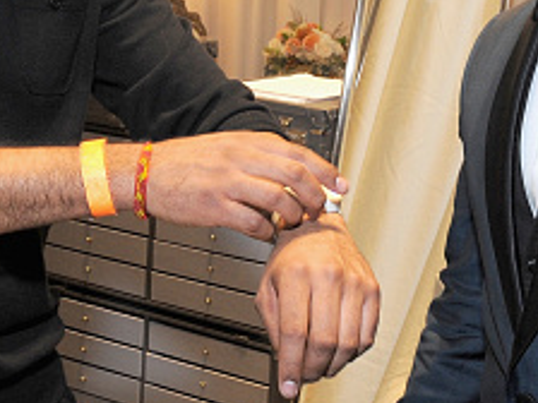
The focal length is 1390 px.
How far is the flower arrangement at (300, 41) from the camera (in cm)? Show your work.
Endpoints: (263, 48), (348, 48)
Physical size ≈ 28.3 cm
Apparent size = 348 - 263 = 85 px
Distance = focal length · physical size / apparent size = 1390 · 28.3 / 85 = 462.8 cm
